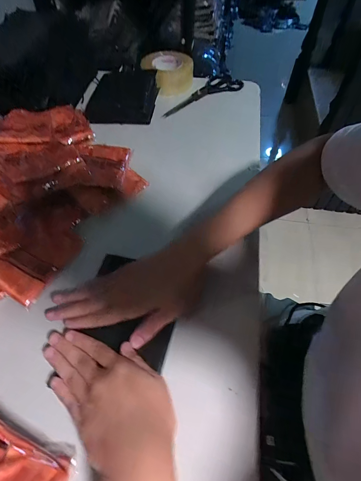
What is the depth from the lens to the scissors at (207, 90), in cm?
66.5
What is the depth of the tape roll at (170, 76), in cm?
68.2
